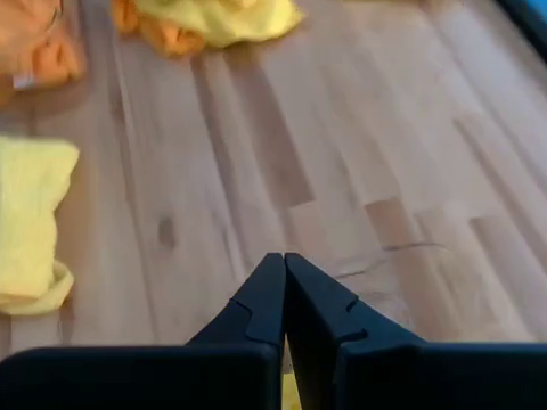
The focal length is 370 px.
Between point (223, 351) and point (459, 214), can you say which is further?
point (459, 214)

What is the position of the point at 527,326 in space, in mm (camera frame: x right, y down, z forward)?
(223, 107, 336)

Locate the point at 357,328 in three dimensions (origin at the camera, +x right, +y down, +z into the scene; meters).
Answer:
(0.014, 0.021, 0.064)

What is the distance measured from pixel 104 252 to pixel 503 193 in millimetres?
408

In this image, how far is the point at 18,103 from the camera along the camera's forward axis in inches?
16.84

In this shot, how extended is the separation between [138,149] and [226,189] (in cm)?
11.3

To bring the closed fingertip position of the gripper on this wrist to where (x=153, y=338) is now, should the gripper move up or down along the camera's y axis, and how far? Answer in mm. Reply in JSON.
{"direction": "down", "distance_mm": 101}

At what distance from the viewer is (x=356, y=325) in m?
0.065

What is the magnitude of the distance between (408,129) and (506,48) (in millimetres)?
183

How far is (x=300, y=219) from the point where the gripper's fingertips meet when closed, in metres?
0.266

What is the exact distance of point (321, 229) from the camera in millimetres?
370

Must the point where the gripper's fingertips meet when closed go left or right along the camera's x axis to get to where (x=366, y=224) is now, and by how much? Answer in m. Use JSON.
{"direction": "right", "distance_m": 0.088}

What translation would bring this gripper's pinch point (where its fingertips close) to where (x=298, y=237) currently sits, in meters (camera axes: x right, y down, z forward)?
(0.020, 0.013, 0.257)

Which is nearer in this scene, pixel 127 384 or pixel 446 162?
pixel 127 384

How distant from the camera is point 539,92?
443 millimetres

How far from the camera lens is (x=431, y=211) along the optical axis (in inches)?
14.97

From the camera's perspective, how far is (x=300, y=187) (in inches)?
15.30

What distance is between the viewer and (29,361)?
0.033 metres

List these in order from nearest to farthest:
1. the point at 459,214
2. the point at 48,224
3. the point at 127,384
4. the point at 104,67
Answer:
the point at 127,384, the point at 48,224, the point at 459,214, the point at 104,67

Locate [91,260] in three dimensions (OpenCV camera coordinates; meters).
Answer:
(-0.179, 0.054, 0.352)

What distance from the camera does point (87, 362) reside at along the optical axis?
33mm

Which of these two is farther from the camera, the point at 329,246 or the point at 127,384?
the point at 329,246

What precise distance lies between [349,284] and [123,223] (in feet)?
0.757

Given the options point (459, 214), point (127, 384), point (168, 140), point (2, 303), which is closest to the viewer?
point (127, 384)

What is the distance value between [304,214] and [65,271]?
0.238m

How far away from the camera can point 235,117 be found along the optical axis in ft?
1.391

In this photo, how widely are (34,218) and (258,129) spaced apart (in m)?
0.241
